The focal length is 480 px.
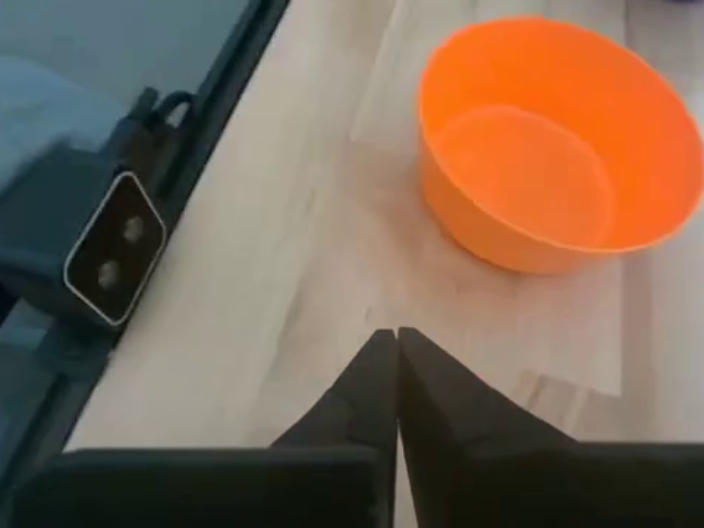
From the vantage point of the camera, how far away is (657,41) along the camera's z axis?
11.40 inches

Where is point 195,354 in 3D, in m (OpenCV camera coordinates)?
(-0.058, 0.034, 0.177)

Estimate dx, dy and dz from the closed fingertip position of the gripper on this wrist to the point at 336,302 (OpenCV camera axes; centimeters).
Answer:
(-1.7, -0.3, 8.3)

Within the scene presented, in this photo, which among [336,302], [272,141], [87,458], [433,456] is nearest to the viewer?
[87,458]

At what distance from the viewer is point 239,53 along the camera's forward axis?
24.3 centimetres

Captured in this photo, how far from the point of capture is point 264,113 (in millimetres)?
229

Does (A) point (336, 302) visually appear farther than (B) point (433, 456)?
Yes

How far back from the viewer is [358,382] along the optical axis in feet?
0.250

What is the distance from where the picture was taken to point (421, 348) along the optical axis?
93mm

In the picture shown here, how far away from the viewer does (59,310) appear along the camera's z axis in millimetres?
148

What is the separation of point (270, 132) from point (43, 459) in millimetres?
158

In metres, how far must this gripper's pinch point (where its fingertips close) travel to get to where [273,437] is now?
0.082

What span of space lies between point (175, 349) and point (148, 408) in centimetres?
2.2

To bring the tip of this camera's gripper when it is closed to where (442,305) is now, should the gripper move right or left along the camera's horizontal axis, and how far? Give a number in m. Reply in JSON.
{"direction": "right", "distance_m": 0.027}

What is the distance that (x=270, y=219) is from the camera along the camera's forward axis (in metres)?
0.205

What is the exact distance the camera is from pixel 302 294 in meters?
0.192

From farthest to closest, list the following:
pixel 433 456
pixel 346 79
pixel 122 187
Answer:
pixel 346 79 > pixel 122 187 > pixel 433 456

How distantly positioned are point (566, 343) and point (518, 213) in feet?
0.202

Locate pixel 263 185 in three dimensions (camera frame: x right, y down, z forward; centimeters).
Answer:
(-3.9, -3.5, 21.2)

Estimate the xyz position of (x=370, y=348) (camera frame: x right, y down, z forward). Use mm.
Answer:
(4, 16, 92)

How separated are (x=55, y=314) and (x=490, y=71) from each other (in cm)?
20.6

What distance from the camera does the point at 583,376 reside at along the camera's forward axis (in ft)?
0.628

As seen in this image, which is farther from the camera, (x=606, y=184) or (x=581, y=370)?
(x=606, y=184)

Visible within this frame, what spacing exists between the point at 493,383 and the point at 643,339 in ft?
0.237

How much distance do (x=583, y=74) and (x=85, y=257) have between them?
0.719 feet

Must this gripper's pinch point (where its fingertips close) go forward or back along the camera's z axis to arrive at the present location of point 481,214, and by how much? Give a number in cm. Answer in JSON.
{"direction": "forward", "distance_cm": 6.3}

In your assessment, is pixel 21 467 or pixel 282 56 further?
pixel 282 56
